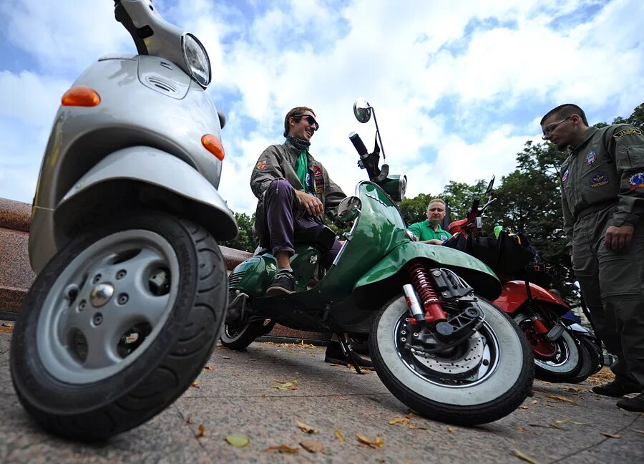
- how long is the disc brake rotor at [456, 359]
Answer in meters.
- close to 0.215 meters
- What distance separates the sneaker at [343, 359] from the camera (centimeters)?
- Close to 254.1 centimeters.
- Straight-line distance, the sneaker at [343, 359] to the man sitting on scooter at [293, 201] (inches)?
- I'd say 39.4 inches.
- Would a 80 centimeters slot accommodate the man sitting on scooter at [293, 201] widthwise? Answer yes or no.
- yes
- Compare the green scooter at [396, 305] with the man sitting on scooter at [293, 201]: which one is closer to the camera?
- Closer: the green scooter
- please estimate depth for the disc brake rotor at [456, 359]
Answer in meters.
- I'd say 1.518 meters.
